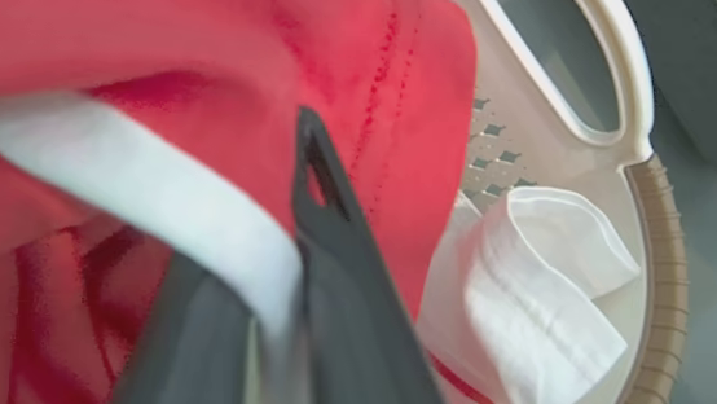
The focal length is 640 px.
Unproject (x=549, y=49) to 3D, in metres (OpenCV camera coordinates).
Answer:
(0.121, -0.097, 0.414)

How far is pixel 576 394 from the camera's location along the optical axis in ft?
0.644

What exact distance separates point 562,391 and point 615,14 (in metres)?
0.116

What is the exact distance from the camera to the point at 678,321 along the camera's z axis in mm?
222

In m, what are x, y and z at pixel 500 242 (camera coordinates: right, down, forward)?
(0.041, 0.011, 0.199)

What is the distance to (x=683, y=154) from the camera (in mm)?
473

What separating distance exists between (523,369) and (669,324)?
60 mm

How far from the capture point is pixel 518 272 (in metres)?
0.197

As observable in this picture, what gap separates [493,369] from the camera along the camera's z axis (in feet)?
0.631

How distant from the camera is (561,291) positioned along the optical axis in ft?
0.649

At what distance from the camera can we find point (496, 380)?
19.3 centimetres

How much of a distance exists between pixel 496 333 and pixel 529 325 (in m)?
0.011

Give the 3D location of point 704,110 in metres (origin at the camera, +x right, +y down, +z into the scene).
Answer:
(0.205, -0.056, 0.407)

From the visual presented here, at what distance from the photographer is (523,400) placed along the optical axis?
7.51 inches

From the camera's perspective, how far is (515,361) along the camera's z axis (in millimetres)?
191
